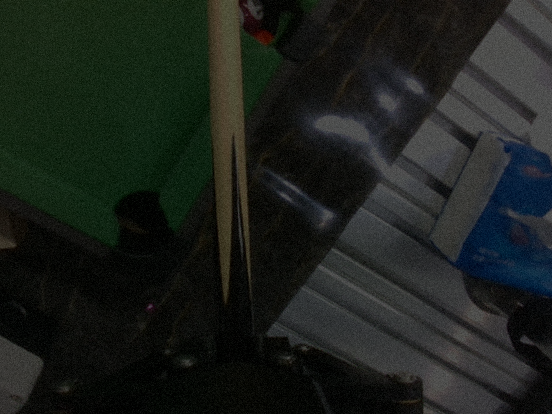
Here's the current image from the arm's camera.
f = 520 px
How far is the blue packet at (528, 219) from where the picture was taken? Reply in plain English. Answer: From the viewpoint of this photo, the blue packet at (528, 219) is 35.2 cm away.
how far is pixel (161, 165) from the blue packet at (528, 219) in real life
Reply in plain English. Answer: From the blue packet at (528, 219) to pixel (161, 165) it is 24.0 cm.
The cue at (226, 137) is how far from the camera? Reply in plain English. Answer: The range from the camera to the cue at (226, 137) is 16.5 cm.
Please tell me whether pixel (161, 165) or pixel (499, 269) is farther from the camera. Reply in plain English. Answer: Between pixel (161, 165) and pixel (499, 269), the one lying at greater depth is pixel (499, 269).
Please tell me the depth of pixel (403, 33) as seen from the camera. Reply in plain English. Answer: Measured from the camera, pixel (403, 33) is 35.9 cm away.
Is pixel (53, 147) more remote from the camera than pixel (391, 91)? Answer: No
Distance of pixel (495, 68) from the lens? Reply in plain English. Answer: The depth of pixel (495, 68) is 37.9 cm.
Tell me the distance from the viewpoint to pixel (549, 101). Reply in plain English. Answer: From the lens, pixel (549, 101) is about 39.4 cm away.
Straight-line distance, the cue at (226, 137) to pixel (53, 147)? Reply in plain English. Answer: The cue at (226, 137) and pixel (53, 147) sit about 17.2 cm from each other.
